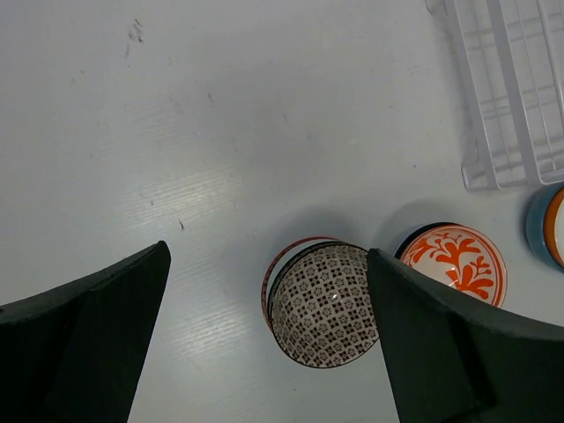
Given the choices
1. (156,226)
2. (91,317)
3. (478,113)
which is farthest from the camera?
(478,113)

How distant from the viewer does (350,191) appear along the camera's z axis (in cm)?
40.0

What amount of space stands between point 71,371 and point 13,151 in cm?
37.5

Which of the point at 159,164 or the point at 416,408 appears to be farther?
the point at 159,164

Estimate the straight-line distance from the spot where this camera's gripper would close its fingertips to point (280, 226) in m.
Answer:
0.24

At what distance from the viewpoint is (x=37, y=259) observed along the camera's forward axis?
0.36 metres

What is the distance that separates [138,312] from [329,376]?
13.17 inches

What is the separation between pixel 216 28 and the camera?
384mm

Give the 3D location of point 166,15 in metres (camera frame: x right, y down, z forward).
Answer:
(-0.127, -0.219, 0.377)

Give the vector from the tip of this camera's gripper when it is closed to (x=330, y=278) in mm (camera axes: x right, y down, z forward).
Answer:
(46, 35, 132)

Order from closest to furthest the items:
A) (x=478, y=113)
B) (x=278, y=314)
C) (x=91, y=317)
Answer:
1. (x=91, y=317)
2. (x=278, y=314)
3. (x=478, y=113)

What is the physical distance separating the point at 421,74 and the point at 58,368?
0.45m

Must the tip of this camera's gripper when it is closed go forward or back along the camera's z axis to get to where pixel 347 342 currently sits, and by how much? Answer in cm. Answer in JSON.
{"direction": "forward", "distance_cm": 13.8}

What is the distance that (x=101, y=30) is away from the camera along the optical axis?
36.9cm

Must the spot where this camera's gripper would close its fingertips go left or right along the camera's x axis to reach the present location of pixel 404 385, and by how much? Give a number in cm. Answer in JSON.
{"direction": "right", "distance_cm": 4.3}

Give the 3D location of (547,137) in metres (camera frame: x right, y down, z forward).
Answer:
(0.337, -0.096, 0.430)

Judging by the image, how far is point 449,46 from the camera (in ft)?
1.36

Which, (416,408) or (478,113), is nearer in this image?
(416,408)

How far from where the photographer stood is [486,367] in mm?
62

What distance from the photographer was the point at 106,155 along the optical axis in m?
0.37

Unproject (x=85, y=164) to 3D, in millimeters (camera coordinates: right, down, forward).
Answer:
(-210, -53, 367)

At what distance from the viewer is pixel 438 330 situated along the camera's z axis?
0.08m

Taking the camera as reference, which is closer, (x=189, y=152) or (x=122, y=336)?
(x=122, y=336)

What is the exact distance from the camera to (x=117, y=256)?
371mm

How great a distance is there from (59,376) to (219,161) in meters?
0.32

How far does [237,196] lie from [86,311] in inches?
11.86

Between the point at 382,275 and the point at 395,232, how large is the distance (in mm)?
297
